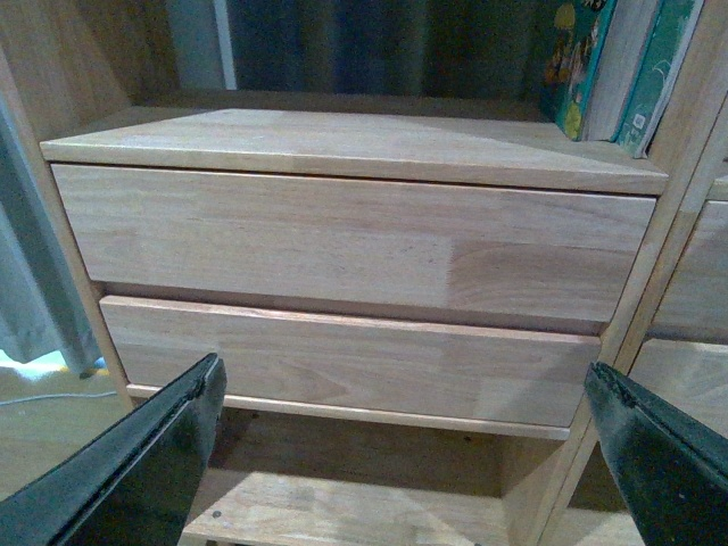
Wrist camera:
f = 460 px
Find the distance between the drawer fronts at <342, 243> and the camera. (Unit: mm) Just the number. 422
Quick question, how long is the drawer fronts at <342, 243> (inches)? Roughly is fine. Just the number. 21
